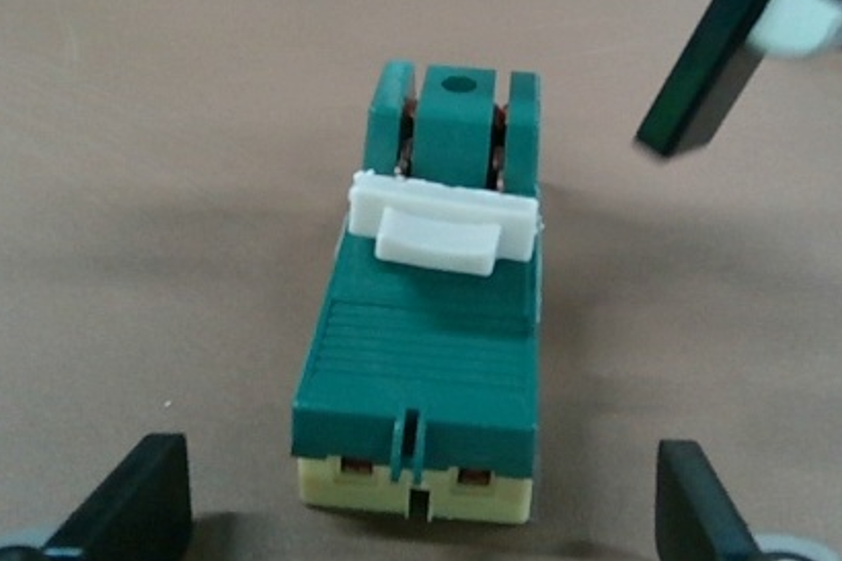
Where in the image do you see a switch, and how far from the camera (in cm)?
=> (426, 338), 14.9 cm
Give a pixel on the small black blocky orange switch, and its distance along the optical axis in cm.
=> I can't spot any small black blocky orange switch.
